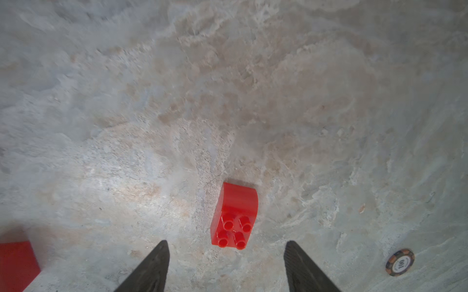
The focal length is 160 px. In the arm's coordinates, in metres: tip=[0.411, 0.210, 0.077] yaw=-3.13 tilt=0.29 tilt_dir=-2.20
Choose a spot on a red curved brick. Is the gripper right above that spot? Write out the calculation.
Red curved brick: at (234, 214)
Where the gripper would land: (219, 204)
Gap right in the image ≈ 0.013 m
Gap up in the image ≈ -0.007 m
Image right, in the arm's axes = (cos(yaw), sin(yaw)) = (cos(-3.13), sin(-3.13)) = (-1.000, -0.012)
Image up, in the arm's axes = (-sin(yaw), cos(yaw)) = (0.012, -1.000)
Move = gap right * image right + gap up * image up = 0.013 * (-1.000, -0.012) + (-0.007) * (0.012, -1.000) = (-0.013, 0.007) m
Target = tip + move = (0.411, 0.210) + (-0.013, 0.007) = (0.398, 0.217) m
Length of the move = sqrt((-0.013)^2 + 0.007^2) = 0.015 m
Lined up (within 0.02 m)? 0.015 < 0.02, so yes
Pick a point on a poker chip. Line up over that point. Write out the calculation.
Poker chip: at (400, 262)
Where the gripper would land: (219, 204)
Gap right in the image ≈ 0.249 m
Gap up in the image ≈ -0.113 m
Image right, in the arm's axes = (cos(yaw), sin(yaw)) = (cos(-3.13), sin(-3.13)) = (-1.000, -0.012)
Image up, in the arm's axes = (-sin(yaw), cos(yaw)) = (0.012, -1.000)
Move = gap right * image right + gap up * image up = 0.249 * (-1.000, -0.012) + (-0.113) * (0.012, -1.000) = (-0.250, 0.110) m
Target = tip + move = (0.411, 0.210) + (-0.250, 0.110) = (0.161, 0.320) m
Length of the move = sqrt((-0.250)^2 + 0.110^2) = 0.273 m
Already lined up (within 0.02 m)? 0.273 >= 0.02, so no
